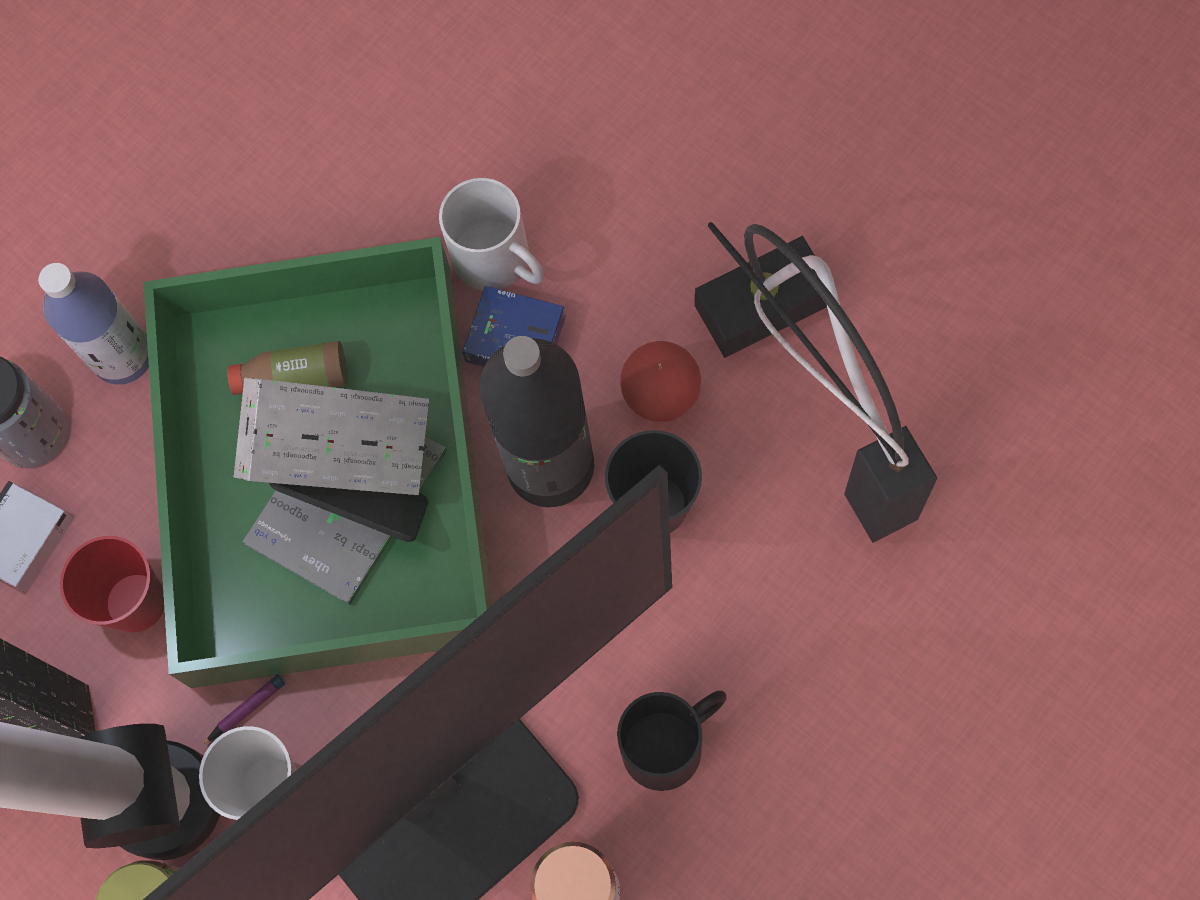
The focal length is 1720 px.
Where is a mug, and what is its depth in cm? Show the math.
Pixel: (485, 226)
Opposite edges: (466, 181), (504, 287)
Span in pixels = sqrt((504 - 466)**2 + (287 - 181)**2) = 113 px
Actual span ~ 11.4 cm
Distance from the camera = focal length * actual span / span in pixels = 1720 * 11.4 / 113 = 173.5 cm
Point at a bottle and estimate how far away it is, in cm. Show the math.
Pixel: (538, 420)
Opposite edges: (491, 429), (585, 412)
Span in pixels = sqrt((585 - 491)**2 + (429 - 412)**2) = 96 px
Actual span ~ 8.4 cm
Distance from the camera = focal length * actual span / span in pixels = 1720 * 8.4 / 96 = 150.5 cm
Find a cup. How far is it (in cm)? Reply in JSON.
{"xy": [645, 459], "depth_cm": 166.7}
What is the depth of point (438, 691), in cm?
123.1
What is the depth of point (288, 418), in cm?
158.5
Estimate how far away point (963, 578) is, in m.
1.661
